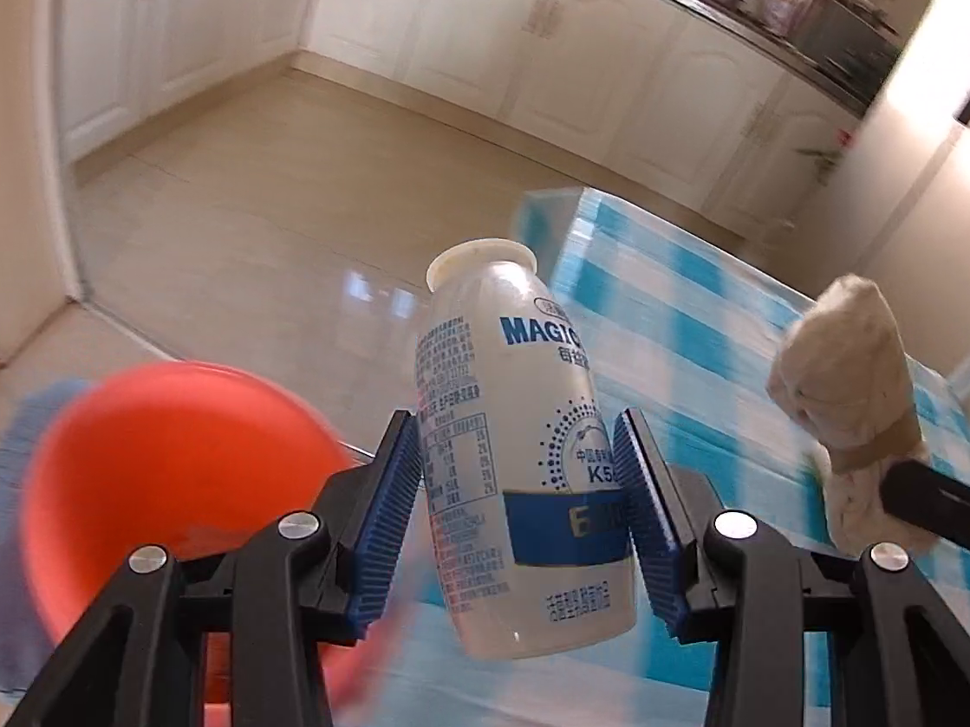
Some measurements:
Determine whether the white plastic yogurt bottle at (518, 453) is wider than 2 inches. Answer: No.
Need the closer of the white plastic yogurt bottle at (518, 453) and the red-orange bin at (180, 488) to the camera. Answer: white plastic yogurt bottle
